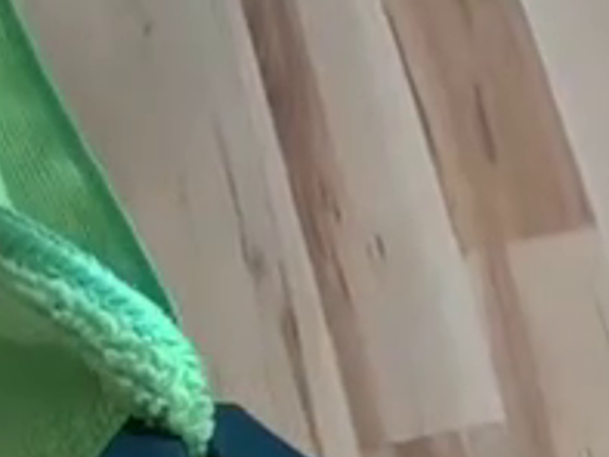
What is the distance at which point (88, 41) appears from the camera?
1.013 feet

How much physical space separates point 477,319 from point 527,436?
3.6cm

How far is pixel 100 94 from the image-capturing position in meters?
0.304

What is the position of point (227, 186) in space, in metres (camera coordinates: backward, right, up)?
(-0.303, -0.024, 0.012)

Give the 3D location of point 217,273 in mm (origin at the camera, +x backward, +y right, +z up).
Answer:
(-294, -26, -13)

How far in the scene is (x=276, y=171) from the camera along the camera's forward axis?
30.9 cm

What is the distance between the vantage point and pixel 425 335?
0.992 ft

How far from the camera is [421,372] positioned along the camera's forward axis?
29.8cm

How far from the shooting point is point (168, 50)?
0.314 metres

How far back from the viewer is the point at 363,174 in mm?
315

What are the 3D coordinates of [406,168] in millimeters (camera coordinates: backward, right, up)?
(-319, 29, 18)

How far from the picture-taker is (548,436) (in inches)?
11.84

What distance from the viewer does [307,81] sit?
321mm

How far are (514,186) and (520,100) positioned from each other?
0.030 meters

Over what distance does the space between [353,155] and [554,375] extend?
86 mm
